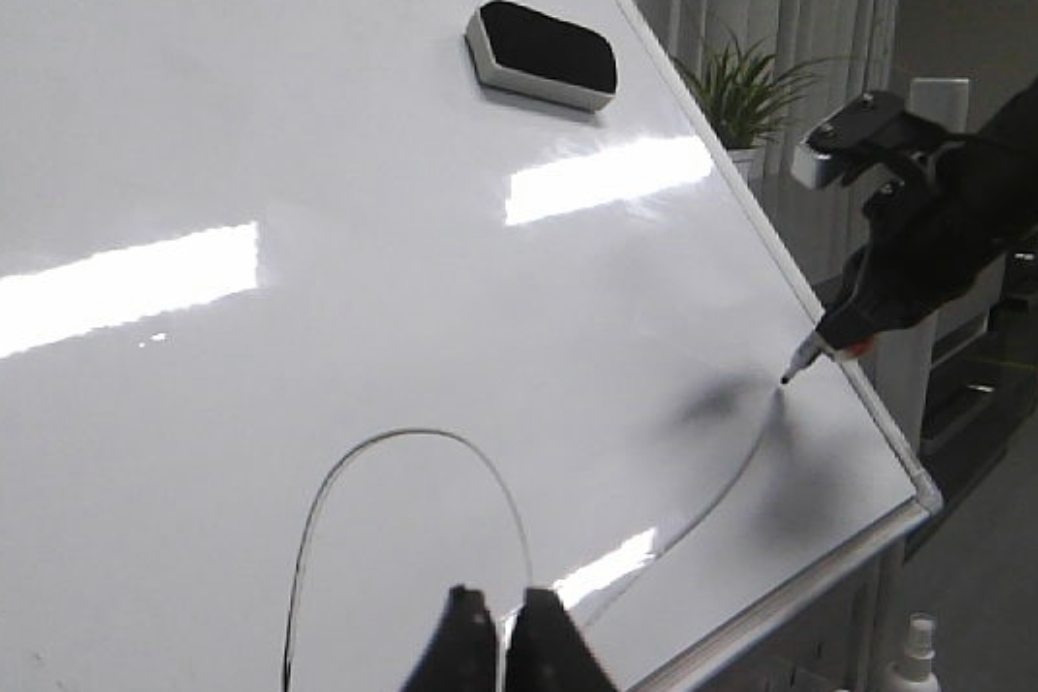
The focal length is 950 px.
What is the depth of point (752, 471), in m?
0.616
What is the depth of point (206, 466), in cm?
42.2
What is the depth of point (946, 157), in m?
0.503
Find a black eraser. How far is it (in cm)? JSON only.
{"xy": [533, 55], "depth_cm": 65.3}
